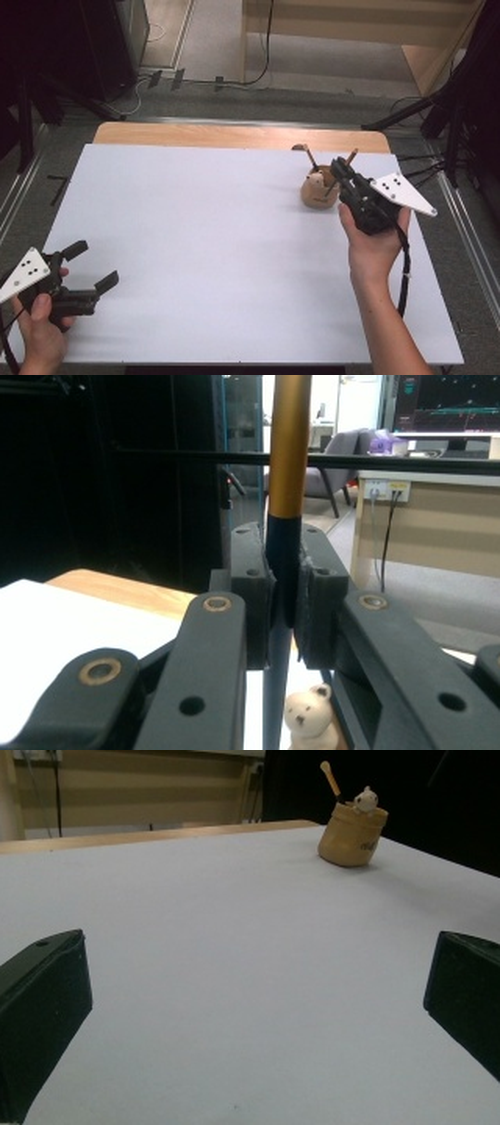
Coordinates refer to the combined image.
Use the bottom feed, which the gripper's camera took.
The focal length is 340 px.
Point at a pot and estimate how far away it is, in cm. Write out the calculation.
Position in the image: (350, 835)
Edge pixels: (331, 814), (386, 815)
Apparent size = √((386 - 331)² + (815 - 814)²) = 55 px
Actual size ≈ 7.3 cm
Depth = focal length · actual size / apparent size = 340 · 7.3 / 55 = 45.1 cm
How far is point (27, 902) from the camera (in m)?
0.282
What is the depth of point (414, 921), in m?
0.364
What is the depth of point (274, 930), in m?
0.305
